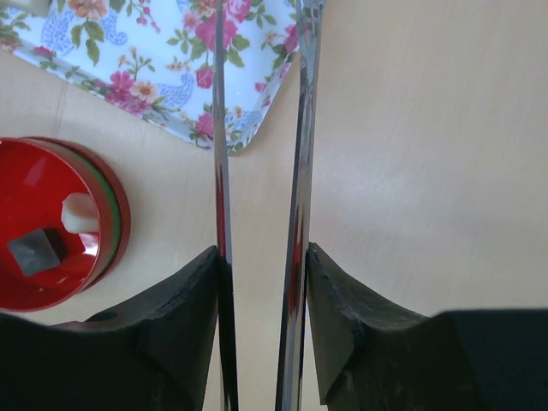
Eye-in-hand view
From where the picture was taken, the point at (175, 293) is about 9.1 cm away.
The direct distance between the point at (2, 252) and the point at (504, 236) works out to 36.2 cm.
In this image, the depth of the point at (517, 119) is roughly 23.3 cm.
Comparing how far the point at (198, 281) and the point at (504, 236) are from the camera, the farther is the point at (504, 236).
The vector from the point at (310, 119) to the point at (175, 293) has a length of 17.1 cm.
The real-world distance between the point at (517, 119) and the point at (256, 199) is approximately 19.0 cm.
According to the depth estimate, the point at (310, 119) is 23.1 cm from the camera.
